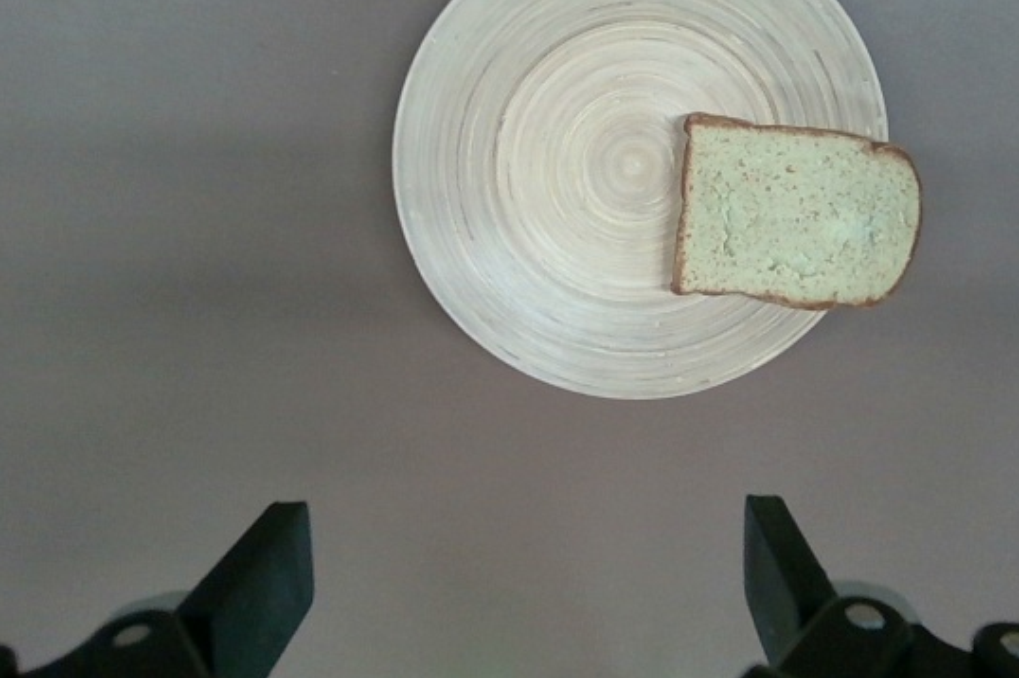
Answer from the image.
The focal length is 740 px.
With respect to the bread at pixel column 802, row 216, what is the relative position of the plate at pixel column 557, row 76 along the camera's left/right, up/down and forward/back axes? In centimeters, please.
Left 14.9 centimeters, then up 8.8 centimeters, then forward 1.2 centimeters
is the bread narrow enough for a gripper opening of 5.7 centimeters?
No
